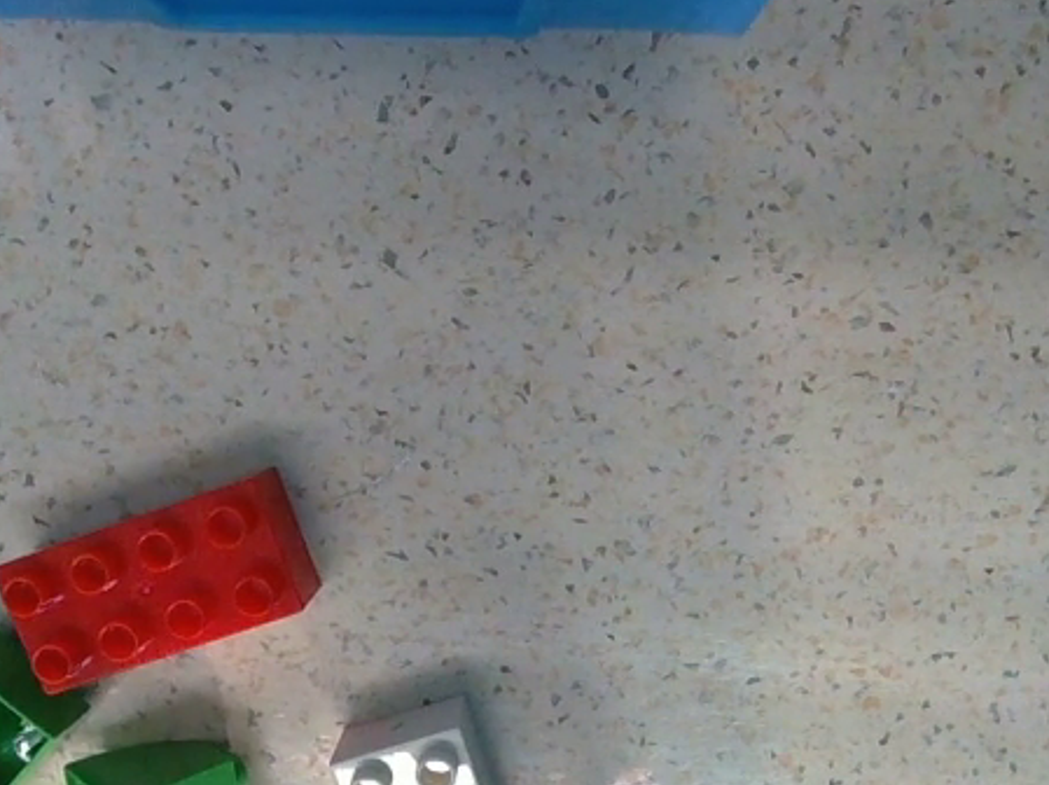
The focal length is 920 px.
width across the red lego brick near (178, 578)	3.0 centimetres.
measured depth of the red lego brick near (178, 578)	19.9 centimetres.
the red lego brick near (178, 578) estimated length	6.5 centimetres.
